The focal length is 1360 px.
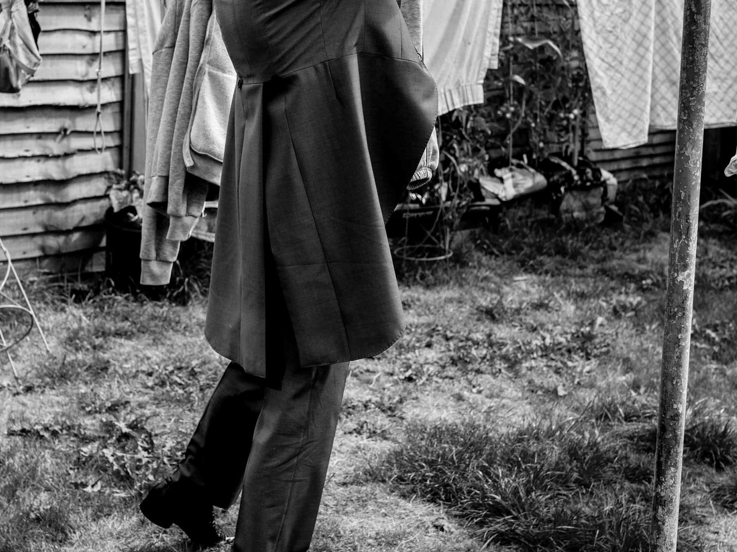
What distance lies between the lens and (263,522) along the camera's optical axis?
137 inches

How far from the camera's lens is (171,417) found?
511 cm

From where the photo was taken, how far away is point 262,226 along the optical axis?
3468 millimetres

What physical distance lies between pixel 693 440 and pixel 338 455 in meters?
1.22

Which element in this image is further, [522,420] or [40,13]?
[40,13]

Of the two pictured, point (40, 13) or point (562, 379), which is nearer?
point (562, 379)

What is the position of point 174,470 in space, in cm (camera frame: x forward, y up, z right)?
(461, -65, -66)

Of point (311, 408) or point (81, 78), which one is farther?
point (81, 78)

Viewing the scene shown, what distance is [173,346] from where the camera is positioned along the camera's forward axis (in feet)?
20.0

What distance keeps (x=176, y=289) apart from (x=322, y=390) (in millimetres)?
3435

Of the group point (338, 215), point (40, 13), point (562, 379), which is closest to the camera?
point (338, 215)

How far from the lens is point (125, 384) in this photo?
216 inches

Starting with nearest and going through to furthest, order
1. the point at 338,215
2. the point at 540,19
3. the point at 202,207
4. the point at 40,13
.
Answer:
the point at 338,215 → the point at 202,207 → the point at 40,13 → the point at 540,19

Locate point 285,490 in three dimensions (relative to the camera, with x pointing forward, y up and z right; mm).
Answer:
(3485, -542, -211)

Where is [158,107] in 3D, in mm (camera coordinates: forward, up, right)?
(4611, 577, -717)

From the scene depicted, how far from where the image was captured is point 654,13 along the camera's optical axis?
20.3 ft

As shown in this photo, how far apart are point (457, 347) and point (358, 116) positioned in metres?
2.92

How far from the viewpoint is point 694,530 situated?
4.16 m

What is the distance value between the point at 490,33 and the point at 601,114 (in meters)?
0.71

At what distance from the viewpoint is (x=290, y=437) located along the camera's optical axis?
11.4ft

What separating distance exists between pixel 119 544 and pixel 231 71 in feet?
5.87

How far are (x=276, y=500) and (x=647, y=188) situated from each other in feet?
22.1

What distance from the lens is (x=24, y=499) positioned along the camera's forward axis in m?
4.21
